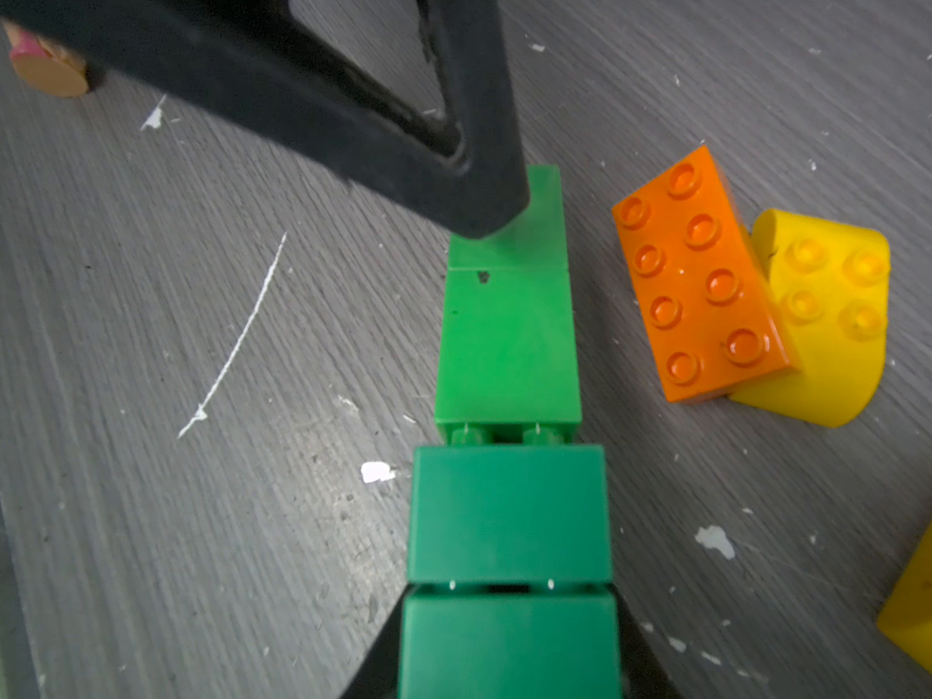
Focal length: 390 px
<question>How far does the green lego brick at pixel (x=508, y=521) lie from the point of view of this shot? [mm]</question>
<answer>Roughly 63mm</answer>
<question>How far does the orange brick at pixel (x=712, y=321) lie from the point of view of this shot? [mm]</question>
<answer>Roughly 106mm</answer>
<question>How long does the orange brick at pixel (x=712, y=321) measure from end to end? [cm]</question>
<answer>Roughly 6.3cm</answer>
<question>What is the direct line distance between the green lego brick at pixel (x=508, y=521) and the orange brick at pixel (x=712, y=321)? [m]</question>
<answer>Roughly 0.076m</answer>
